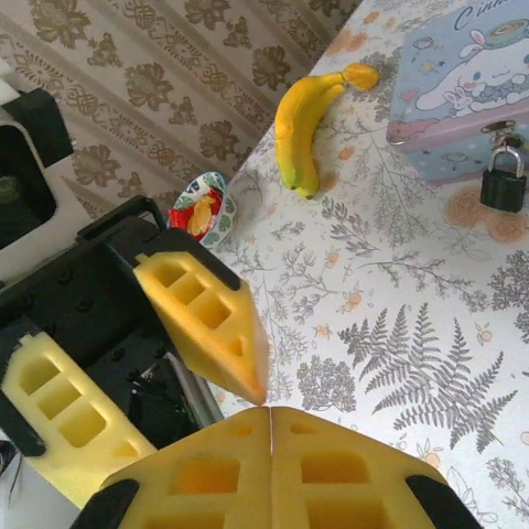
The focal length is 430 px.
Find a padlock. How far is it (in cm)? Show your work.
Position in the image: (503, 190)
Endpoints: (498, 208), (512, 148)
Apparent size = sqrt((512 - 498)^2 + (208 - 148)^2) = 62 px
Physical size: about 4.7 cm
Depth = focal length * physical size / apparent size = 430 * 4.7 / 62 = 32.6 cm
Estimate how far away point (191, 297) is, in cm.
15.1
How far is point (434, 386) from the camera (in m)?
0.331
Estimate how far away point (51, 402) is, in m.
0.125
